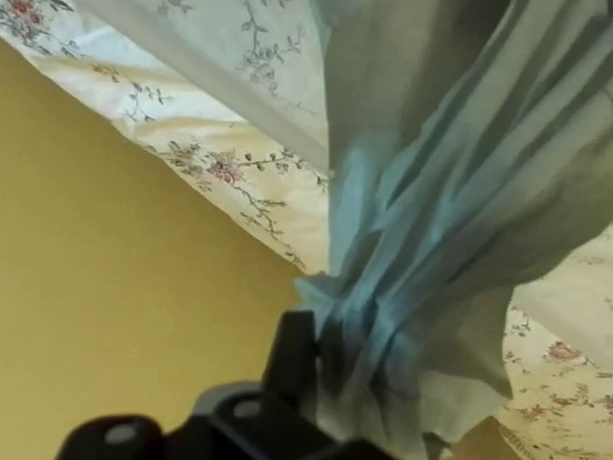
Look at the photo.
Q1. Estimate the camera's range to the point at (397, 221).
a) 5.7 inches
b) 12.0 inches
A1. a

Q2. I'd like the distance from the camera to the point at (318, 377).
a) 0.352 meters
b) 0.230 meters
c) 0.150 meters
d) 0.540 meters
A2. c

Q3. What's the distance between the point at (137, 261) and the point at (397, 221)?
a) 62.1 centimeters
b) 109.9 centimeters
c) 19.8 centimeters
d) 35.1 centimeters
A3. a

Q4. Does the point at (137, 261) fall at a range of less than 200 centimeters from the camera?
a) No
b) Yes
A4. b

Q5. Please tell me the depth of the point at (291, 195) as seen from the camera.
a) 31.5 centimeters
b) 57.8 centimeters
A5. b

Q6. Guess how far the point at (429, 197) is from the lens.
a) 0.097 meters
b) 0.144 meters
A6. b

